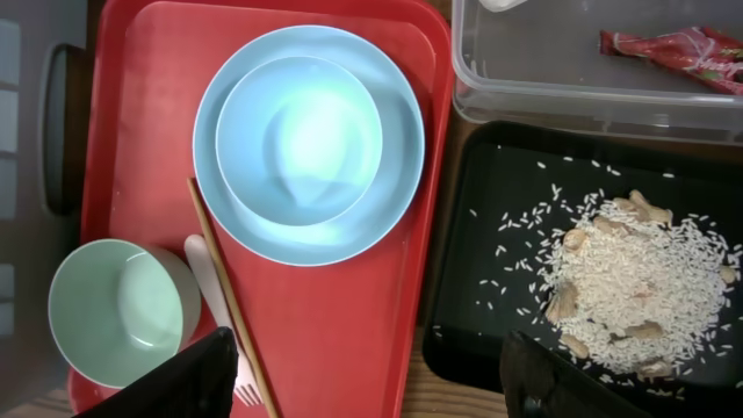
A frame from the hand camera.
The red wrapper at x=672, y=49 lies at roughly 0.259 metres from the camera.
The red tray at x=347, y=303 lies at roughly 0.314 metres from the camera.
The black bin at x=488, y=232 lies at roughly 0.296 metres from the camera.
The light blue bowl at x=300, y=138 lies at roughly 0.308 metres from the camera.
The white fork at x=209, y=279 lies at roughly 0.323 metres from the camera.
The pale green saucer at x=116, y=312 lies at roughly 0.337 metres from the camera.
